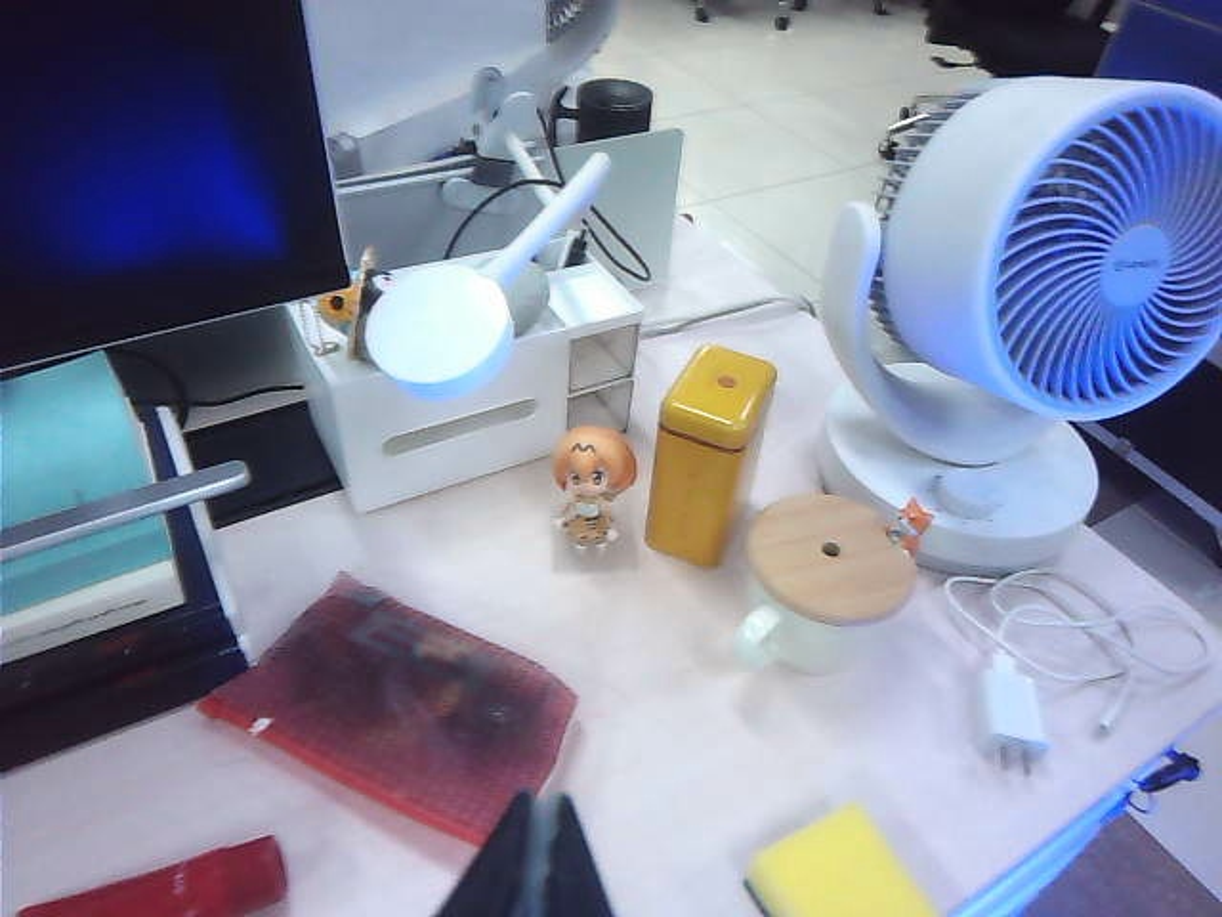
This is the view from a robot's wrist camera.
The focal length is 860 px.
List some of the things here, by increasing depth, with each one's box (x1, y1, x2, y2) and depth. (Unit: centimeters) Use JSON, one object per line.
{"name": "black monitor", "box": [0, 0, 348, 369], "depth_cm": 43.7}
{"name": "yellow sponge", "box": [747, 804, 938, 917], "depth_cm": 44.6}
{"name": "red bubble wrap pouch", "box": [199, 573, 577, 844], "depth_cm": 48.8}
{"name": "white fan", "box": [817, 78, 1222, 573], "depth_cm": 49.0}
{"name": "white charger with cable", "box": [943, 569, 1214, 770], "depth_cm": 51.9}
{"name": "round wooden lid", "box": [747, 493, 916, 625], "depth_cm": 53.5}
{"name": "teal book", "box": [0, 353, 172, 615], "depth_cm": 53.6}
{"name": "white mug", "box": [735, 602, 869, 674], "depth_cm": 54.0}
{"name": "yellow canister", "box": [645, 346, 777, 565], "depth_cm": 54.6}
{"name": "anime figurine", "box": [888, 499, 934, 556], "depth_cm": 55.1}
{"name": "anime figurine", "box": [552, 426, 636, 548], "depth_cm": 57.3}
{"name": "white desk organizer", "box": [288, 262, 642, 512], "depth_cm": 61.6}

